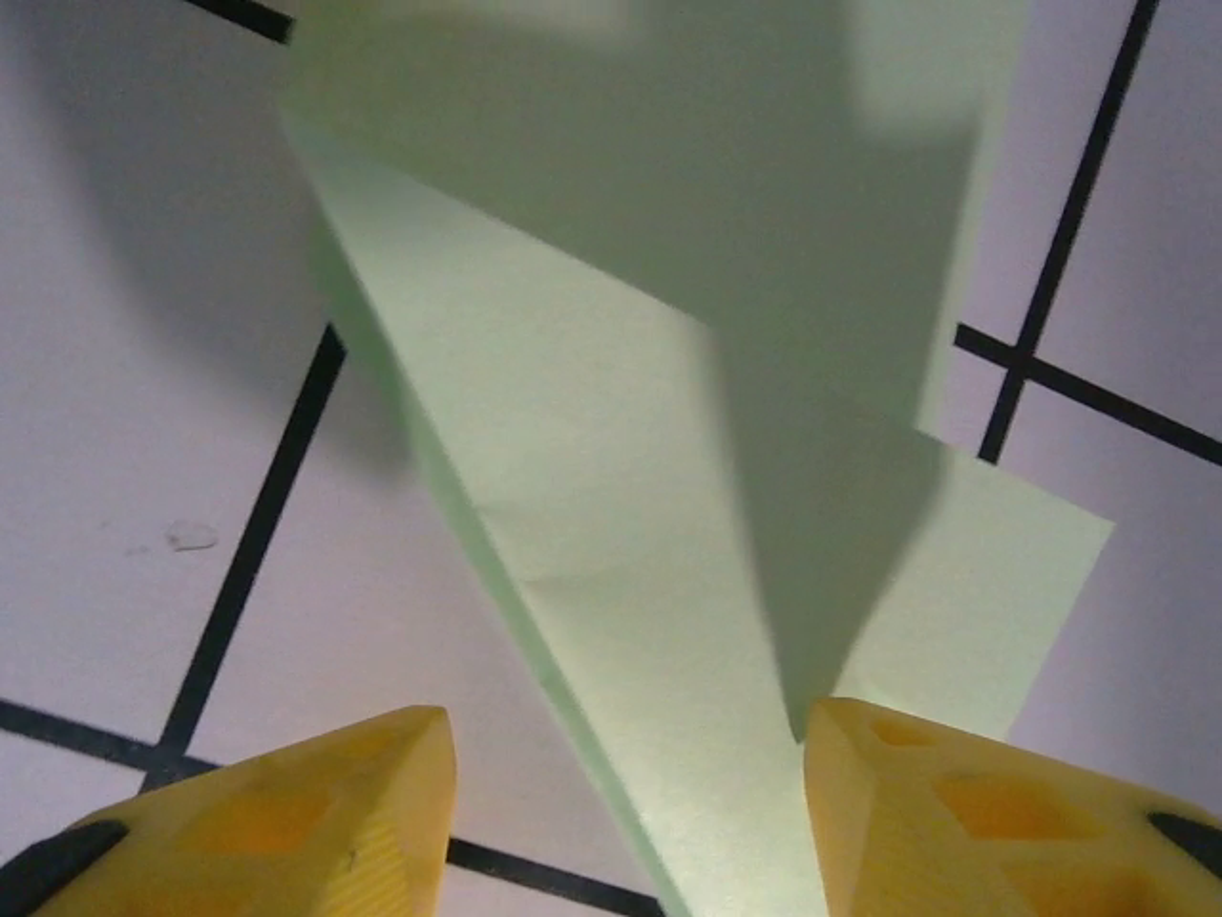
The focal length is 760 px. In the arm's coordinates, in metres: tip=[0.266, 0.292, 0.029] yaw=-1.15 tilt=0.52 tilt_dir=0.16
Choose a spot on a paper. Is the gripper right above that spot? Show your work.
Paper: pixel (694, 574)
Going straight down, the gripper lands at: (607, 704)
Gap right in the image ~ 0.013 m
Gap up in the image ~ 0.019 m
Image right, in the arm's axes = (cos(yaw), sin(yaw)) = (cos(-1.15), sin(-1.15)) = (0.408, -0.913)
Image up, in the arm's axes = (-sin(yaw), cos(yaw)) = (0.913, 0.408)
Move = gap right * image right + gap up * image up = 0.013 * (0.408, -0.913) + 0.019 * (0.913, 0.408) = (0.023, -0.004) m
New position = tip + move = (0.266, 0.292) + (0.023, -0.004) = (0.289, 0.288) m
Distance to move = sqrt(0.023**2 + (-0.004)**2) = 0.023 m
Lined up (within 0.02 m)? 0.023 >= 0.02, so no
